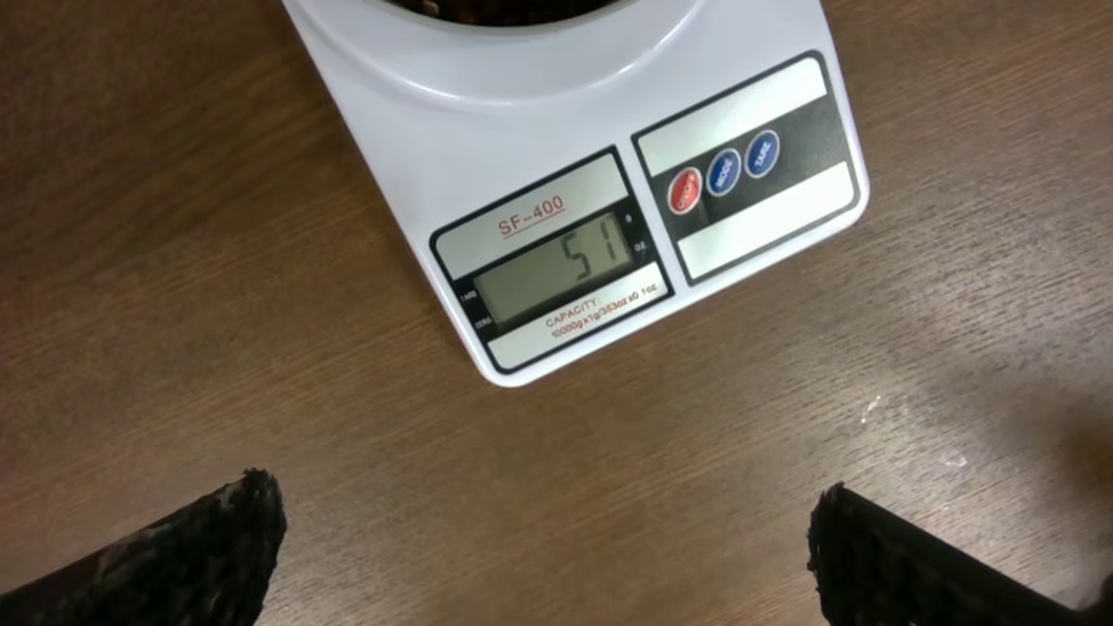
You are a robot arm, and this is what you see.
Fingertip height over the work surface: 12.0 cm.
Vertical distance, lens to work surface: 20.8 cm.
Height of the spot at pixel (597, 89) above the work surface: 2.6 cm.
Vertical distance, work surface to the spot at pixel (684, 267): 1.6 cm.
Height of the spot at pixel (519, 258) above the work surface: 2.0 cm.
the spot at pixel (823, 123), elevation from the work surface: 2.0 cm.
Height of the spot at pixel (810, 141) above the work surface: 2.0 cm.
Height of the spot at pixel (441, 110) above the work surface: 2.7 cm.
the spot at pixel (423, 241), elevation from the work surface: 2.2 cm.
